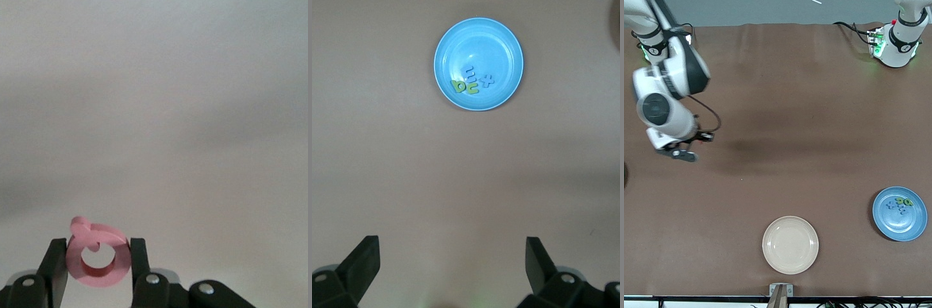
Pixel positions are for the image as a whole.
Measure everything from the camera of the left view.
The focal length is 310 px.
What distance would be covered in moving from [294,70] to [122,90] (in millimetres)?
175

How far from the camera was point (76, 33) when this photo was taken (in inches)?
10.59

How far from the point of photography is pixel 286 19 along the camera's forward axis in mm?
303

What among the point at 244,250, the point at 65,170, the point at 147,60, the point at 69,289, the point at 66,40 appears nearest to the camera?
the point at 66,40

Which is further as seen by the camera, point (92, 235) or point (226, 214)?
point (226, 214)

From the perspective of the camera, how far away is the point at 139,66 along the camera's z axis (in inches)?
11.47

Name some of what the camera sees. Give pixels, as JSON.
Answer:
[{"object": "red letter", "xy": [94, 256]}]

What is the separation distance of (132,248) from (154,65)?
197 mm

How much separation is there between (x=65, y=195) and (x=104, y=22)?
0.592 feet

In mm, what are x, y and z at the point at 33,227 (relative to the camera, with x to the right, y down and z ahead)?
(-135, 82, 333)

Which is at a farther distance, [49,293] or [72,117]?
[72,117]

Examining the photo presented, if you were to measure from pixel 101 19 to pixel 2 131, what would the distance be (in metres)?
0.14

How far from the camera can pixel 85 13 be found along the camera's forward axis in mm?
265

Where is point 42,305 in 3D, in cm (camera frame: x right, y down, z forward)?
(-3.8, 5.1, 10.1)

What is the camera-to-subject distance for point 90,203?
1.100 feet

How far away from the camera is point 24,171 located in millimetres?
307

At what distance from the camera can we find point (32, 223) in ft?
1.08

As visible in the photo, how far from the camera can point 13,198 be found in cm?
31.6
